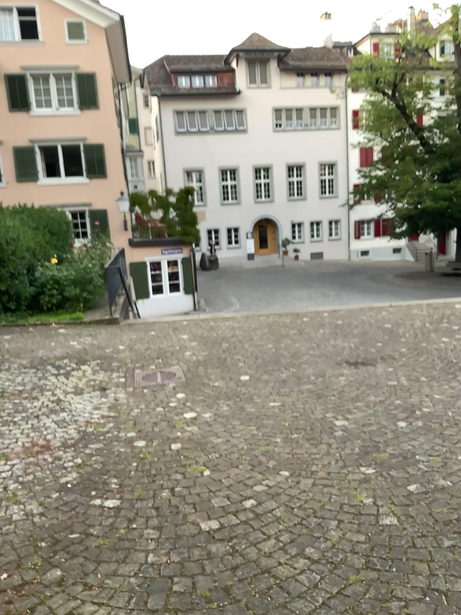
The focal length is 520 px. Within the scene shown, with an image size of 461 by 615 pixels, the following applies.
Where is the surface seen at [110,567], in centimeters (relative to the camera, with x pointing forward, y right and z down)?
(251, -59, 127)

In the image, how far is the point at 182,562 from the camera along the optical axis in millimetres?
2523

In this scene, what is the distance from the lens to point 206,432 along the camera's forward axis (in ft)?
13.9

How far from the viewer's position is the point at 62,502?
3162 millimetres

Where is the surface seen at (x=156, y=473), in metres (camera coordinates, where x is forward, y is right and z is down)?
(3.52, -0.51, 1.14)

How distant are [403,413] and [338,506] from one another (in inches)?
65.6

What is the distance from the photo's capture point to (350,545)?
256 cm

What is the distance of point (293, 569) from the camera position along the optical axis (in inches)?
95.4

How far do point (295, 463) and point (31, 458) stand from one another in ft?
6.39

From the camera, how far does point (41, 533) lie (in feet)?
9.28

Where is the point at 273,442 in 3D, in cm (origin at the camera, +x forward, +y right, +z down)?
(393, 32, 104)

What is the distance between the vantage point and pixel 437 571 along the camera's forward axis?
7.62 feet

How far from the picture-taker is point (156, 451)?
3900mm

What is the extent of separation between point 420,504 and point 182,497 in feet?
4.55

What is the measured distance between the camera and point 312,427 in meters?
4.18
